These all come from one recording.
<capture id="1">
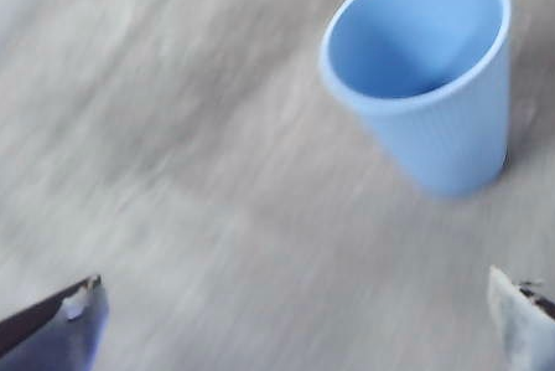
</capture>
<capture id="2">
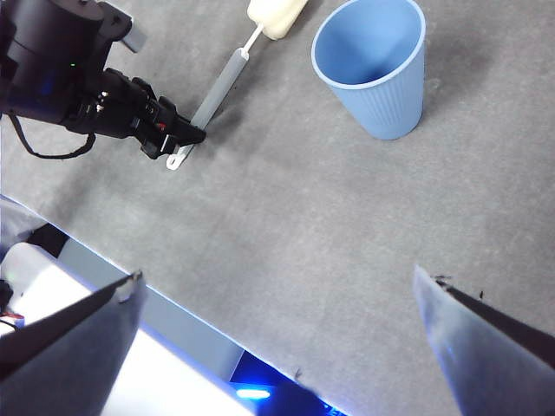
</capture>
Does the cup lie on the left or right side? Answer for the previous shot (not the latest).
right
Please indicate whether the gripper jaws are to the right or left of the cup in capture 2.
left
